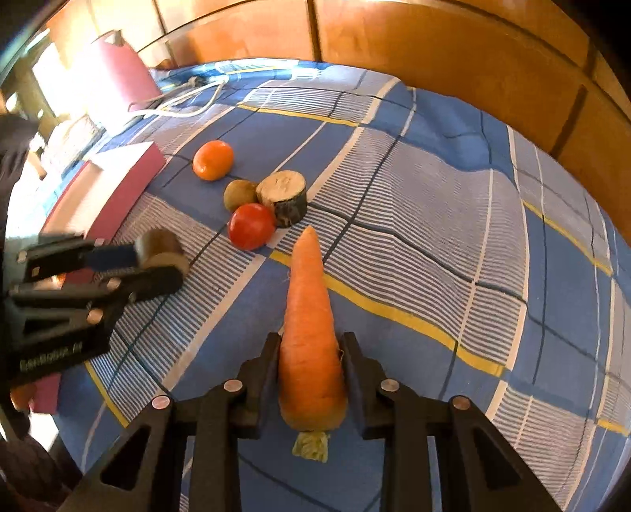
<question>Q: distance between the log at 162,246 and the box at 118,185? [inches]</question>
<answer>The distance is about 4.5 in.</answer>
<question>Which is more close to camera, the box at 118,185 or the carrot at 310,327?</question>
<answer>The carrot is closer to the camera.</answer>
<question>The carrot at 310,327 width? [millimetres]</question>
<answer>Approximately 27 mm.</answer>
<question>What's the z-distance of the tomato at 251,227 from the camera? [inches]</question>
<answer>Approximately 5.6 in.</answer>
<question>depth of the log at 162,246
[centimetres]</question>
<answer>The log at 162,246 sits about 12.5 cm away.</answer>
